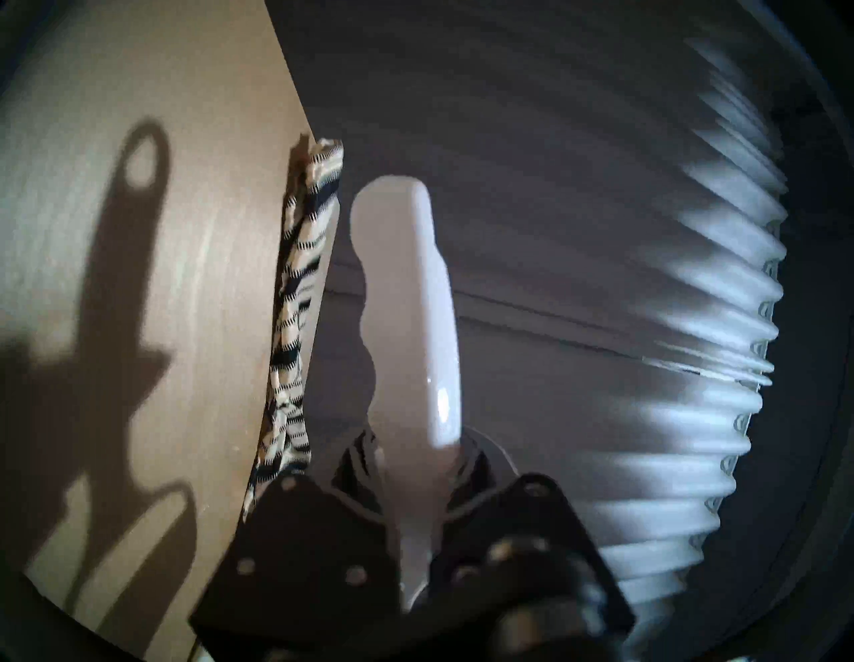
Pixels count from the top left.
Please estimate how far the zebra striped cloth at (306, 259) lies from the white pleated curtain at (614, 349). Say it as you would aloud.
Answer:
one hundred twenty-six centimetres
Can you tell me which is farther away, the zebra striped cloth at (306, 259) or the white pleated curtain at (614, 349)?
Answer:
the white pleated curtain
